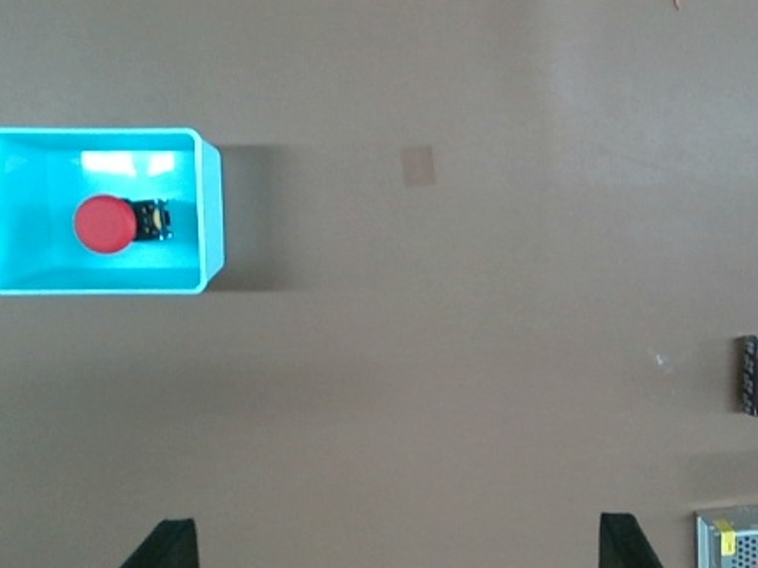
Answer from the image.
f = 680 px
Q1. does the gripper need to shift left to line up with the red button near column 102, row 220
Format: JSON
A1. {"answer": true}

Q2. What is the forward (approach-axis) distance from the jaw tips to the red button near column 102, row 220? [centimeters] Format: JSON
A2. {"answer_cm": 27.6}

